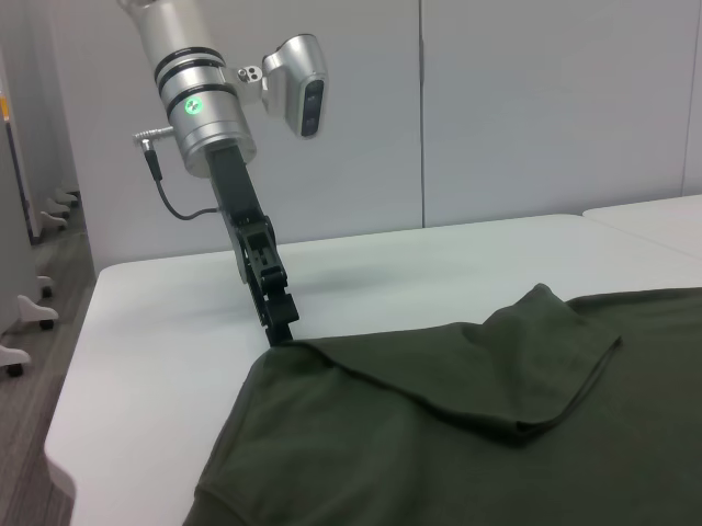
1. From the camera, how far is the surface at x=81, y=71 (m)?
Roughly 0.709 m from the viewpoint.
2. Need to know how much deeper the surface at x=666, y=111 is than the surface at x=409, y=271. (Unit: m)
Looks like 0.213 m.
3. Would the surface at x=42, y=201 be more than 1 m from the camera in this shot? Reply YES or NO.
YES
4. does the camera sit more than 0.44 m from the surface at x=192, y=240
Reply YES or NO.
YES
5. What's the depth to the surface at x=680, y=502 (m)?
It's roughly 0.320 m from the lens.
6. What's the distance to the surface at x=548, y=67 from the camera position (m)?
Around 0.836 m.
